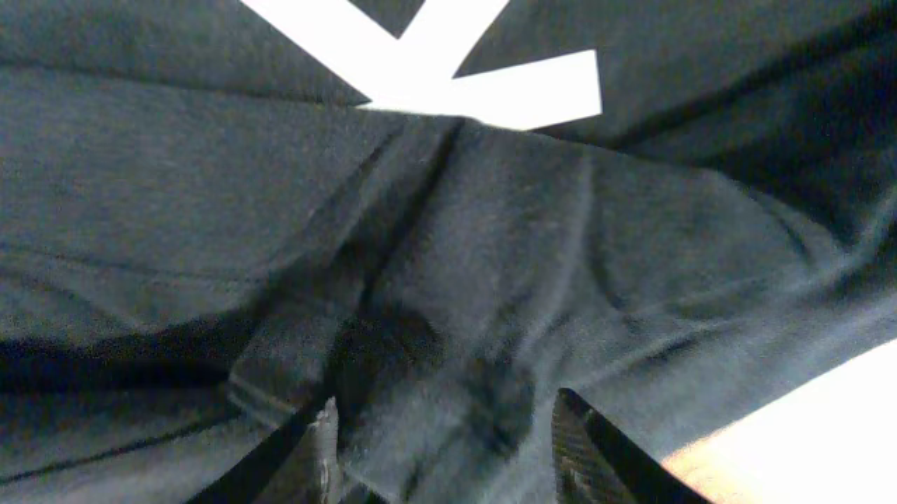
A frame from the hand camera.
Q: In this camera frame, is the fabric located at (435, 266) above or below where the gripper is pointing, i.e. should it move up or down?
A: I'd say up.
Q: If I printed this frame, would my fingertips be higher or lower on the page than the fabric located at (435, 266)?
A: The fingertips are lower in the frame.
